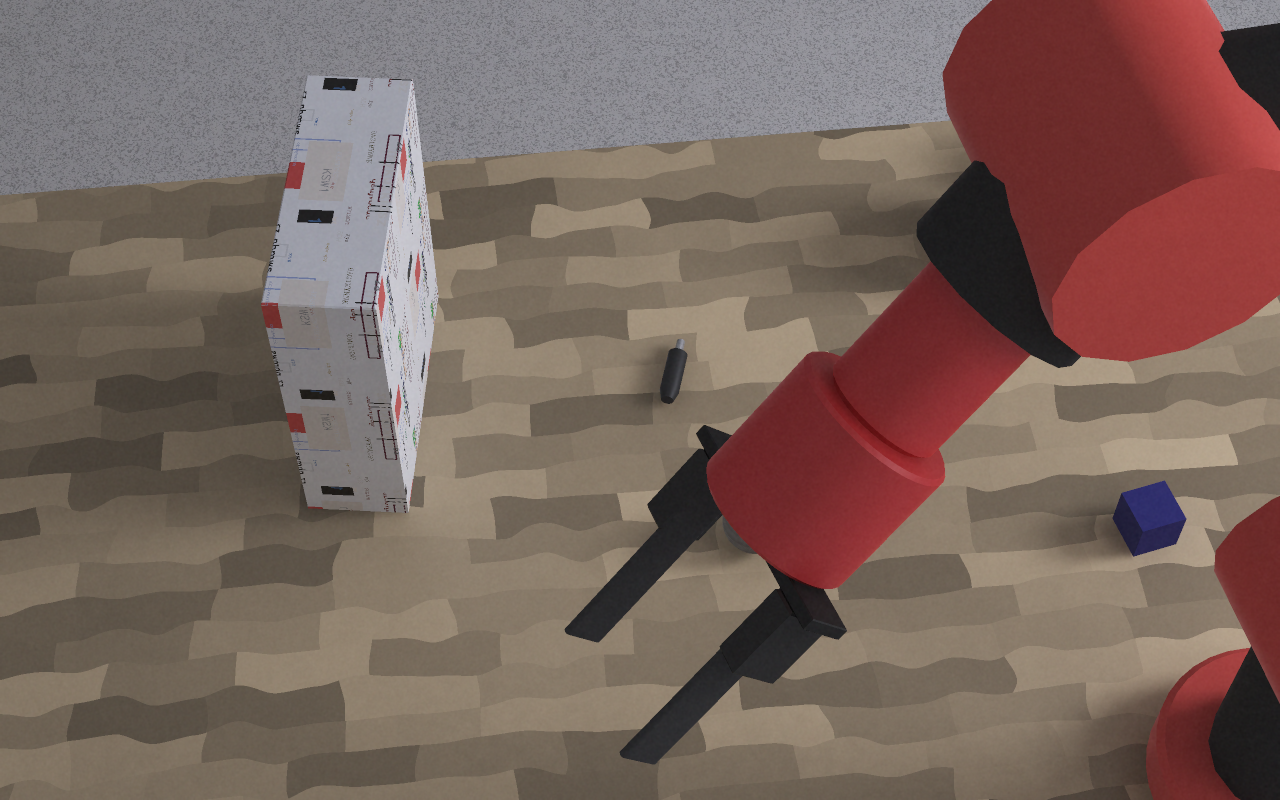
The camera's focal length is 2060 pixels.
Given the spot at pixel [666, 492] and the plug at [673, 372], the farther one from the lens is the plug at [673, 372].
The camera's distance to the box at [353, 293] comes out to 1.09 m.
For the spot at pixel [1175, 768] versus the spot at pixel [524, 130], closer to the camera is the spot at pixel [1175, 768].
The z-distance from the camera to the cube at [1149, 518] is 1.21 m.
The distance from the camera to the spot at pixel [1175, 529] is 1.22 m.
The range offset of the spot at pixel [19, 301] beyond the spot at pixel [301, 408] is 0.18 m.
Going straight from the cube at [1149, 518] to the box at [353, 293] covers 0.48 m.
